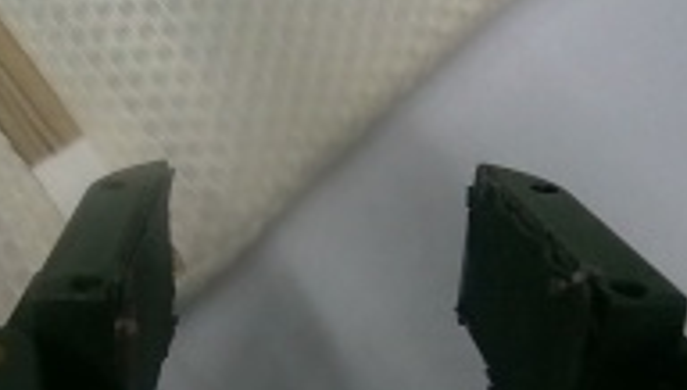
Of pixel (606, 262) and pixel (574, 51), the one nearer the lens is pixel (606, 262).
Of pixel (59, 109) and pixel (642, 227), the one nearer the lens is pixel (59, 109).
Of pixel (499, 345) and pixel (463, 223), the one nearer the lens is pixel (499, 345).
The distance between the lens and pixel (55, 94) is 0.132m.
